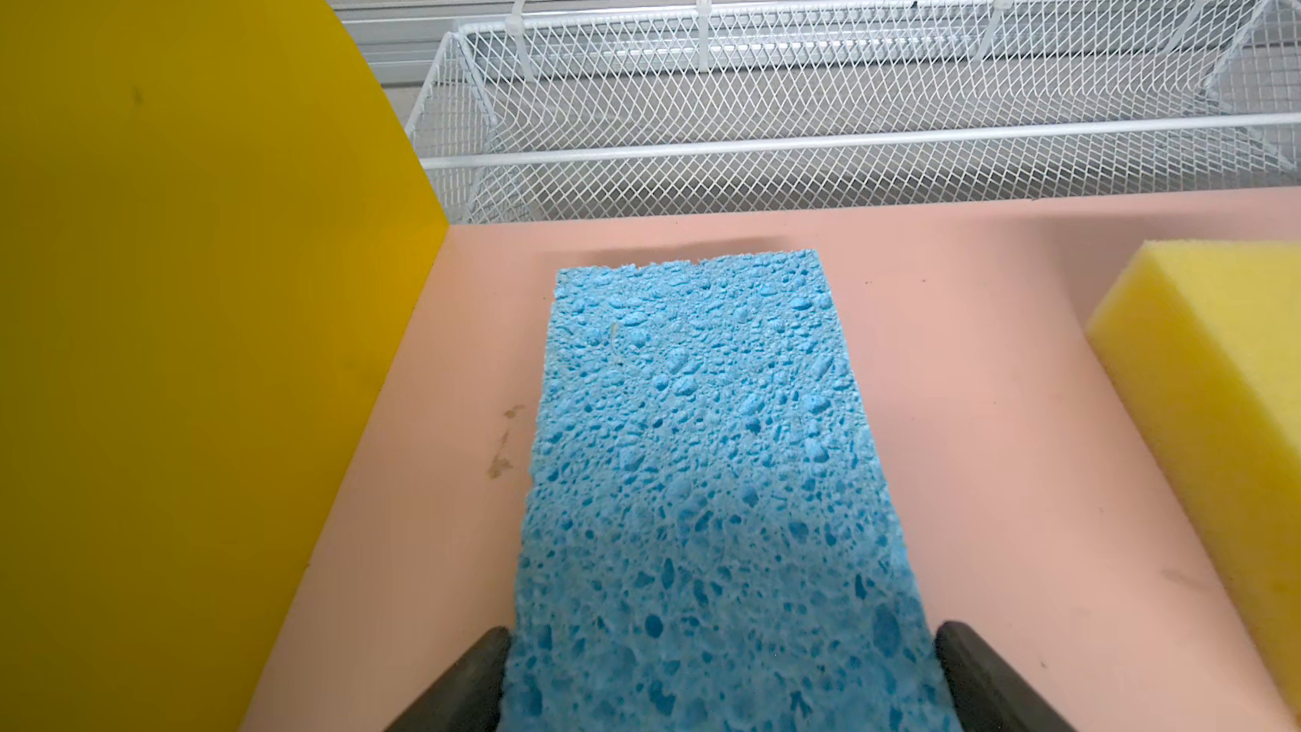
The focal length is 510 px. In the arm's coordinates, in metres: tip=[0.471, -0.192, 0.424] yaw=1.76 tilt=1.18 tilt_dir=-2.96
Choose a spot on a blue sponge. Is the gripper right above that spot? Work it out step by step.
Blue sponge: pixel (710, 489)
Going straight down, the gripper lands at: (727, 662)
Gap right in the picture ≈ -0.003 m
Gap up in the picture ≈ 0.025 m
Picture right, in the arm's axes = (cos(yaw), sin(yaw)) = (cos(1.76), sin(1.76)) = (-0.188, 0.982)
Picture up, in the arm's axes = (-sin(yaw), cos(yaw)) = (-0.982, -0.188)
Move = gap right · picture right + gap up · picture up = -0.003 · (-0.188, 0.982) + 0.025 · (-0.982, -0.188) = (-0.024, -0.008) m
Target = tip + move = (0.471, -0.192) + (-0.024, -0.008) = (0.447, -0.200) m
Distance to move = √((-0.024)² + (-0.008)²) = 0.025 m
Lined up (within 0.02 m)? 0.025 ≥ 0.02, so no
